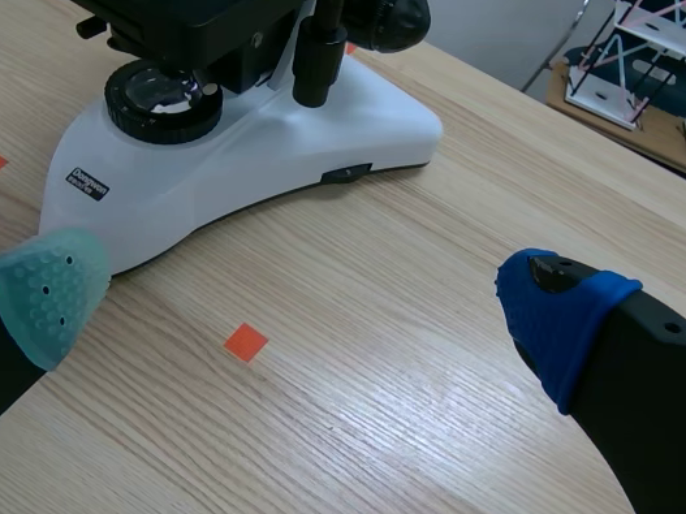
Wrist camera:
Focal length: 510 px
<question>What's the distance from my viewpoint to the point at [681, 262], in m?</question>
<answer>0.433 m</answer>
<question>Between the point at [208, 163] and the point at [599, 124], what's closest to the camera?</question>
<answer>the point at [208, 163]</answer>
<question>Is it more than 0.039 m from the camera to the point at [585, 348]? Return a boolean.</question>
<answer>true</answer>
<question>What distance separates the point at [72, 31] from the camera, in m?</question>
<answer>0.420 m</answer>
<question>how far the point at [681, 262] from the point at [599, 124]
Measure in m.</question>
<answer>0.711 m</answer>
